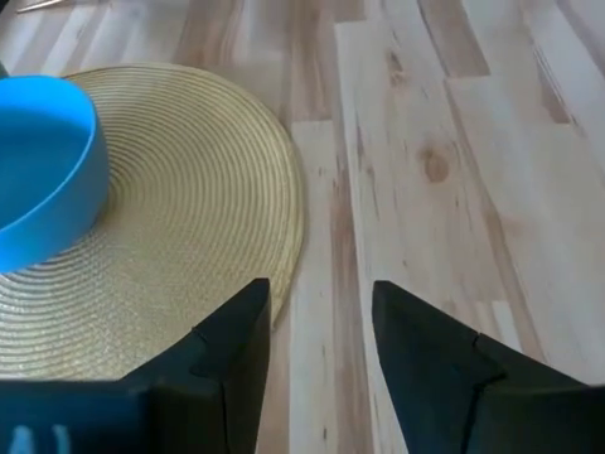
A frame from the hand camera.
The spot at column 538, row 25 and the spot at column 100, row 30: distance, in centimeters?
I'd say 46 centimeters.

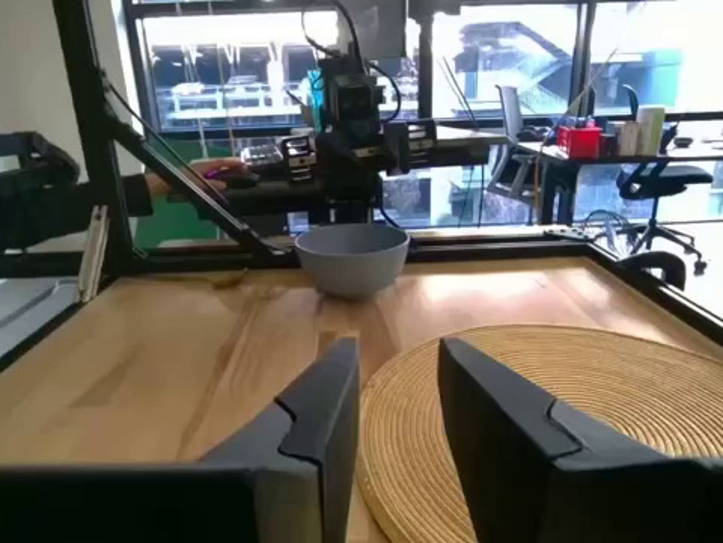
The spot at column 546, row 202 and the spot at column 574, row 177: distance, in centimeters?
I'd say 35 centimeters.

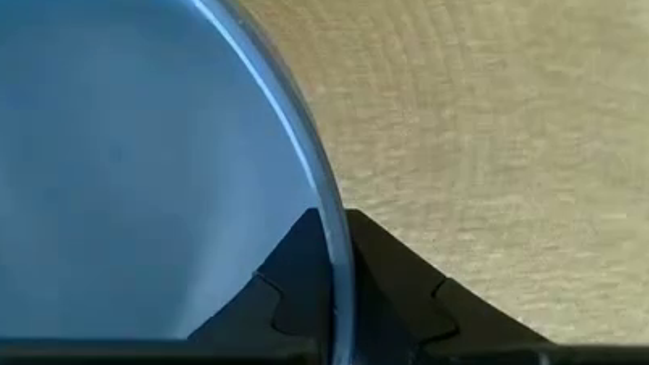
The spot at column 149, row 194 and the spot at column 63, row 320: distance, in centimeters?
I'd say 4 centimeters.

